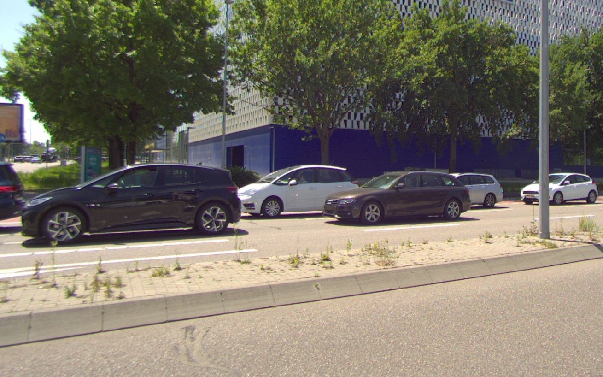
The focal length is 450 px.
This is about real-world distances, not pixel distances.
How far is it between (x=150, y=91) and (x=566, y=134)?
3348cm

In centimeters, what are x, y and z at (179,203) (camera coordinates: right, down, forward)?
(-253, 29, 1001)

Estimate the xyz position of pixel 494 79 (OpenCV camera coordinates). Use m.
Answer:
(12.14, -6.58, 27.08)

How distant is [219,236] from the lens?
30.6ft

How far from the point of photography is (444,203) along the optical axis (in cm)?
1289

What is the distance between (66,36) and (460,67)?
22060mm

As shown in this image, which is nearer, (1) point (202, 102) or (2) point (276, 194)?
(2) point (276, 194)

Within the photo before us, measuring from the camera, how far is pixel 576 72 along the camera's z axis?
3293 cm

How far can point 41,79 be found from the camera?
25.1 m

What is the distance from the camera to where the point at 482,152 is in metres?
51.7

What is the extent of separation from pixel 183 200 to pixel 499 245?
645cm

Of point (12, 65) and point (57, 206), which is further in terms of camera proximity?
point (12, 65)

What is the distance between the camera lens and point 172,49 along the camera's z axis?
2974 centimetres

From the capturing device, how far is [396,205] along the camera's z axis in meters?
12.2

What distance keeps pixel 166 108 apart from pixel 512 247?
23.1 meters

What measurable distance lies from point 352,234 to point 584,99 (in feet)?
111

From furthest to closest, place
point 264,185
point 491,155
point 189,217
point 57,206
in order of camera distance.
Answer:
point 491,155 → point 264,185 → point 189,217 → point 57,206

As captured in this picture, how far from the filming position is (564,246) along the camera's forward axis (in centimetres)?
662

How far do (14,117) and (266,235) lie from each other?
33866 millimetres

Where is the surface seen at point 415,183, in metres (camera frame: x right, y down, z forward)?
(3.28, -0.13, 12.75)

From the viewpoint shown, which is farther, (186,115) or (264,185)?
(186,115)

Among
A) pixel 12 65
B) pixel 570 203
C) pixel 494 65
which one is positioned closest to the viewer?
pixel 570 203

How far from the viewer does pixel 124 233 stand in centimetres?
1001
